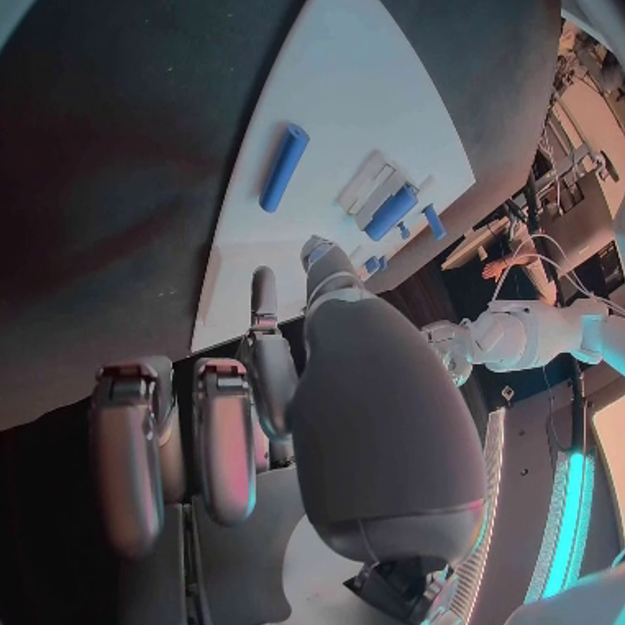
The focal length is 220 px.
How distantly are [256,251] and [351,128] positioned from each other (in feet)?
0.39

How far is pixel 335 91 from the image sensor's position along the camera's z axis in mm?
106

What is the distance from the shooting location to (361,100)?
11.8 centimetres

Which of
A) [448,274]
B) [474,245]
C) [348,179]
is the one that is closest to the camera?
[348,179]

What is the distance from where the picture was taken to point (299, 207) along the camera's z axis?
18.3 centimetres

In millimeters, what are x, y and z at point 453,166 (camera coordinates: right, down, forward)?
(181, -154, 231)

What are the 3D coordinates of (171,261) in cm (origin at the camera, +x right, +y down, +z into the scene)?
(-11.3, -3.5, 15.6)

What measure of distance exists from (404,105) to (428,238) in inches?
16.15

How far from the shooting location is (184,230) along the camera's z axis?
5.54 inches

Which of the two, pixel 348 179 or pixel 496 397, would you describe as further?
pixel 496 397

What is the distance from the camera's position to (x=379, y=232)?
22.7 cm

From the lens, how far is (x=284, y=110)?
4.12 inches

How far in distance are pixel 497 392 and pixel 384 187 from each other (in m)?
3.56

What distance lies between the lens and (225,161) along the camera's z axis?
117mm

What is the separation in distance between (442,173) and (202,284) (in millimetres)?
299

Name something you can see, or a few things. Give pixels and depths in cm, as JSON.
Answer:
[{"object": "rod", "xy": [284, 168], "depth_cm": 12.1}]

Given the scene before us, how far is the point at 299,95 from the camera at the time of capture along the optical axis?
3.95 inches

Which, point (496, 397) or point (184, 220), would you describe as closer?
point (184, 220)
